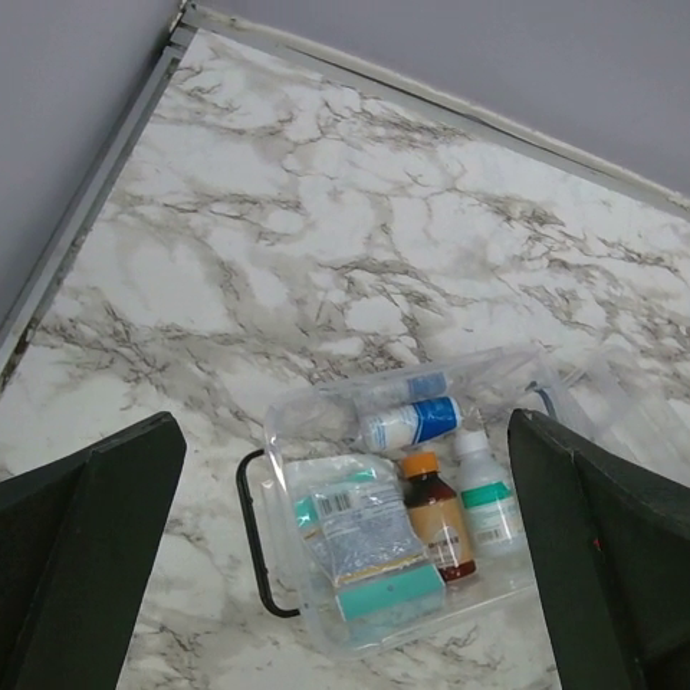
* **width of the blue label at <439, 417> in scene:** 34 millimeters
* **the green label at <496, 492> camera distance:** 450 millimeters
